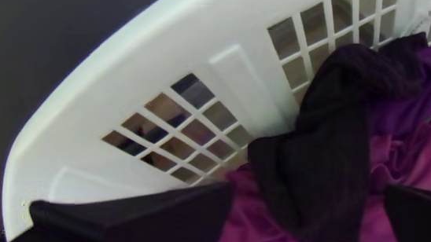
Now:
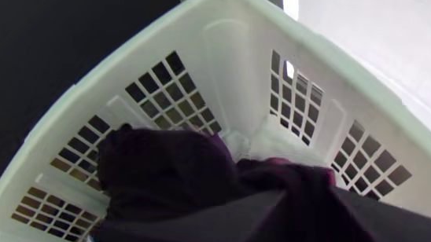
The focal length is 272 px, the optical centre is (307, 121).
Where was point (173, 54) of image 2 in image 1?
out of view
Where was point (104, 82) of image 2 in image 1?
out of view
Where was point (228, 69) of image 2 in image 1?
out of view
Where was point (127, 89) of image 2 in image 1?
out of view
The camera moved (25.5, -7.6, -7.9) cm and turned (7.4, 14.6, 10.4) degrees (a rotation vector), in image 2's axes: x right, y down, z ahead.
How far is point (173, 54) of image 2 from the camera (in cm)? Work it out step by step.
Match in image 1: out of view, so can't triangulate
Estimated depth ≈ 29.8 cm
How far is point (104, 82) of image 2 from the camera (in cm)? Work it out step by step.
Match in image 1: out of view, so can't triangulate
Estimated depth ≈ 24.0 cm
